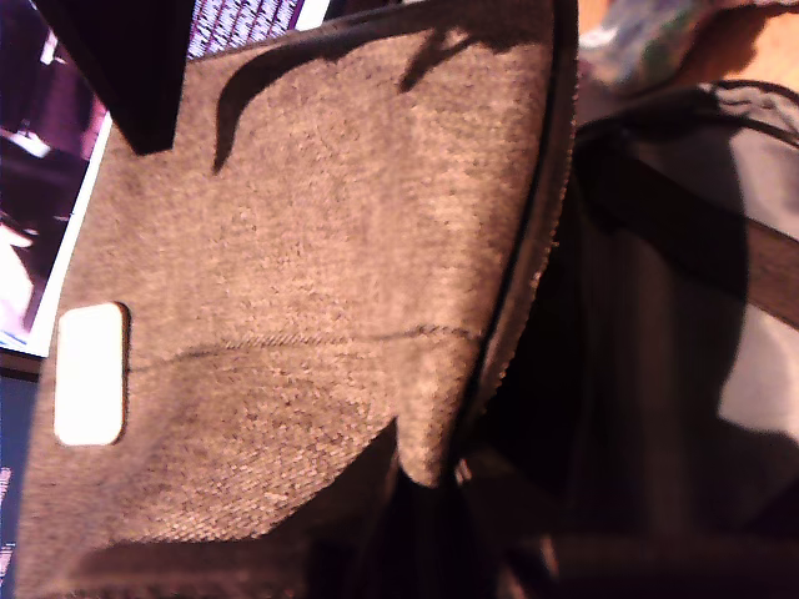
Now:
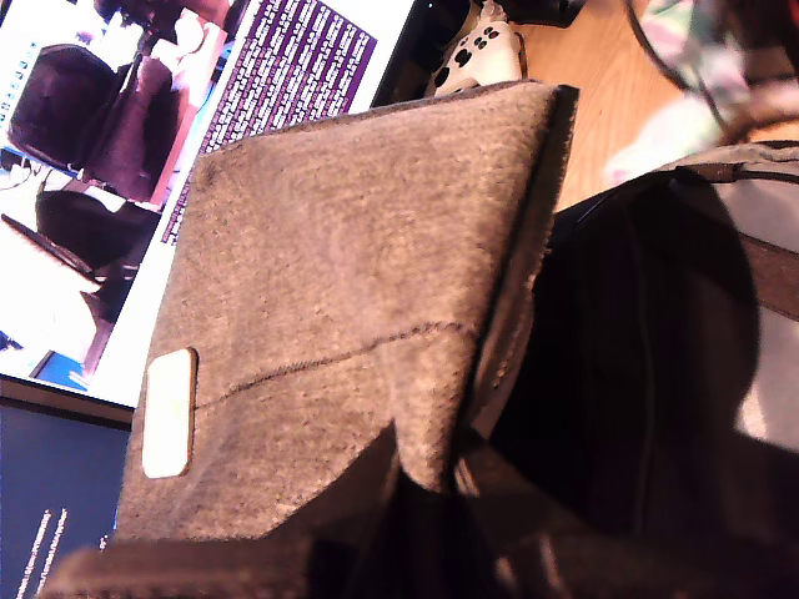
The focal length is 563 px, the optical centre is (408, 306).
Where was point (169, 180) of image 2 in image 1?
[96, 124]
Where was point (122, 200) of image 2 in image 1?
[49, 147]
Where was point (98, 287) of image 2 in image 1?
[30, 241]
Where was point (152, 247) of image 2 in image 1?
[82, 195]
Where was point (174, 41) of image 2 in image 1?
out of view
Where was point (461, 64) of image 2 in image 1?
out of view
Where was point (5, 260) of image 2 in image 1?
out of view
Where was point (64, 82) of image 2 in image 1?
out of view
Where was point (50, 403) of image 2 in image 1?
out of view
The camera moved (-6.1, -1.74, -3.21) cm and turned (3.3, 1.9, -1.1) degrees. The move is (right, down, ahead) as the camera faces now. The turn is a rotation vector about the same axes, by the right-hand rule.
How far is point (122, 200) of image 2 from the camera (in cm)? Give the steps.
Match in image 1: (49, 147)
Lens distortion: small
Without the rotation = (49, 147) rotated by (-3.3, -1.9, 1.1) degrees = (31, 171)
Disparity in x = 31 - 122 = -91 px
Pixels from centre = 31 - 408 = -377 px
Depth = (focal length × move right - pixels from centre × move ahead) / disparity = (563 × (-6.1) - (-377) × (-3.21)) / (-91) = (-3434.3 - 1210.17) / (-91) = -4644.47 / (-91) = 51.0 cm
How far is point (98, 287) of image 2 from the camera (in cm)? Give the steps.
Match in image 1: (30, 241)
Lens distortion: small
Without the rotation = (30, 241) rotated by (-3.3, -1.9, 1.1) degrees = (5, 265)
Disparity in x = 5 - 98 = -93 px
Pixels from centre = 5 - 408 = -403 px
Depth = (focal length × move right - pixels from centre × move ahead) / disparity = (563 × (-6.1) - (-403) × (-3.21)) / (-93) = (-3434.3 - 1293.63) / (-93) = -4727.93 / (-93) = 50.8 cm
